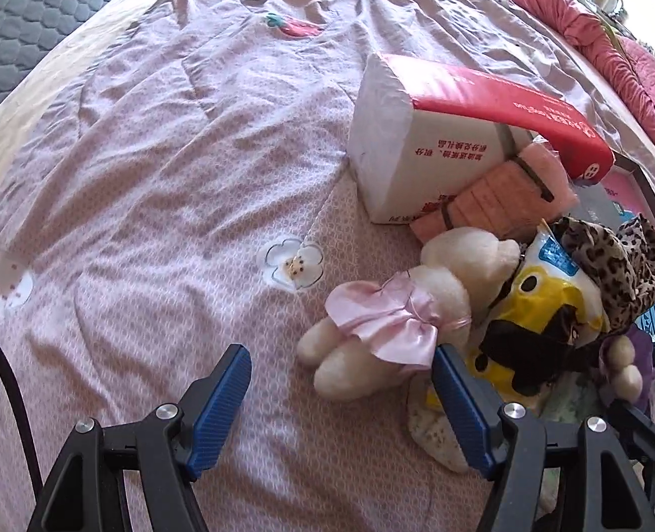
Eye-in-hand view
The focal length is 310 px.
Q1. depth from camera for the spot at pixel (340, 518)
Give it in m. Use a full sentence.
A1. The camera is separated from the spot at pixel (340, 518) by 0.110 meters.

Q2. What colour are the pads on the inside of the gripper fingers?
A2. Dark blue

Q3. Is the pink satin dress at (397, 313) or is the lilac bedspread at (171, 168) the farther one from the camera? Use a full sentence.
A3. From the camera's viewpoint, the farther of the pink satin dress at (397, 313) and the lilac bedspread at (171, 168) is the lilac bedspread.

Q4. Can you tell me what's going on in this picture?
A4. A black gripper with padded fingers reaches over a patterned bedspread where a soft toy in a pink dress lies beside a red-and-white pack and a pile of other small items.

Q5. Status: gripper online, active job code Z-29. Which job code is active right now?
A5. The active job code is Z-29.

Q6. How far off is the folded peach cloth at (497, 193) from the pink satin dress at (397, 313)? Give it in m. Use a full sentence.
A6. The segment joining the pink satin dress at (397, 313) and the folded peach cloth at (497, 193) has a length of 0.088 meters.

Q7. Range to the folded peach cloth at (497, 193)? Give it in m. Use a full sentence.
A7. Along the camera's viewing axis, the folded peach cloth at (497, 193) is 0.140 meters out.

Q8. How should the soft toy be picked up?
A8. Gently, around its body, without snagging the dress

